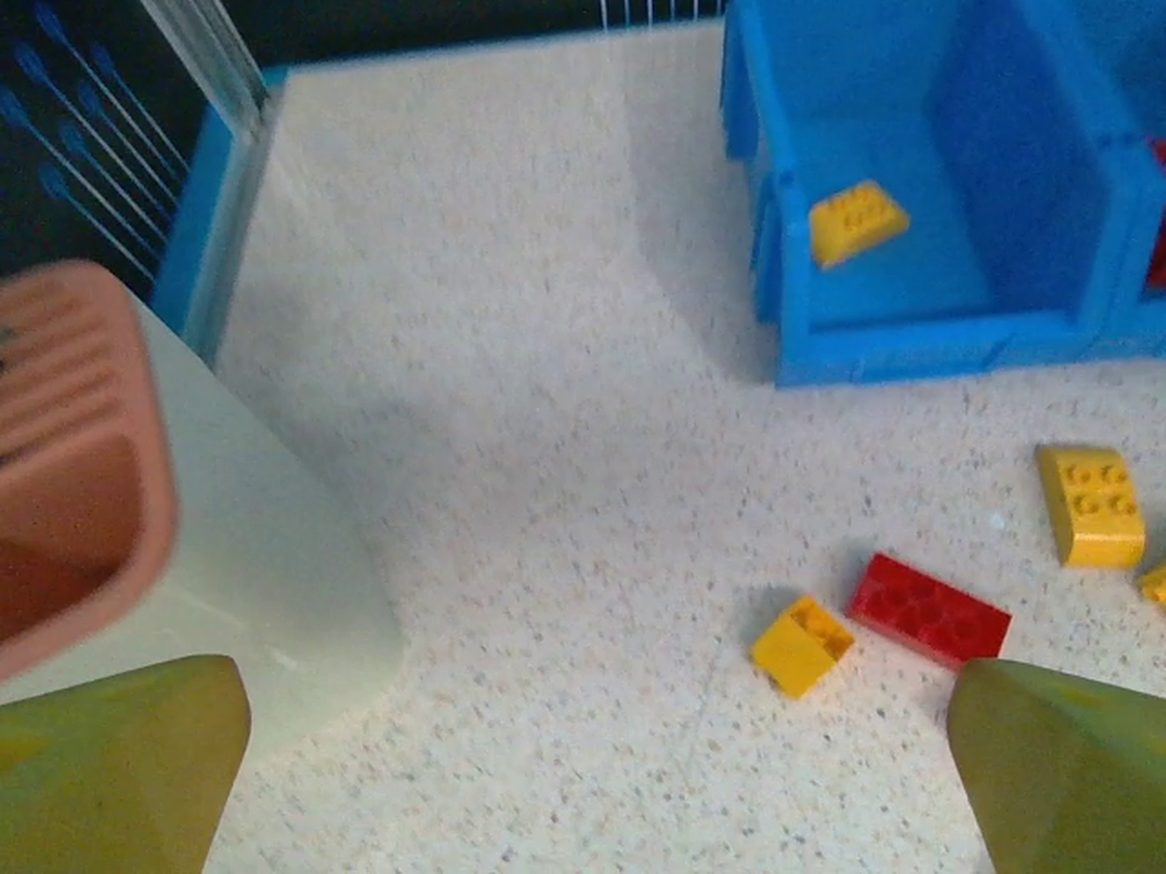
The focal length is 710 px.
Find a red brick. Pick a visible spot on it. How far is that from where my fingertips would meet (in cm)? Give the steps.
Where the fingertips would meet: at (592, 696), depth ≈ 9.3 cm
Red brick: at (930, 610), depth ≈ 32.6 cm
Ahead = object depth − fingertip depth = 32.6 − 9.3 = 23.3 cm
Right of the fingertips ≈ 15.9 cm
Down from the fingertips ≈ 4.7 cm
Straight-line distance = √(ahead² + right² + down²) = √(23.3² + 15.9² + 4.7²) = 28.6 cm
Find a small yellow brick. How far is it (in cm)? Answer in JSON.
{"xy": [802, 645], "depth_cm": 32.0}
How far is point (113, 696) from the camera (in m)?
0.077
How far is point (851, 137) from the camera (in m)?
0.479
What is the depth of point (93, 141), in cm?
46.5
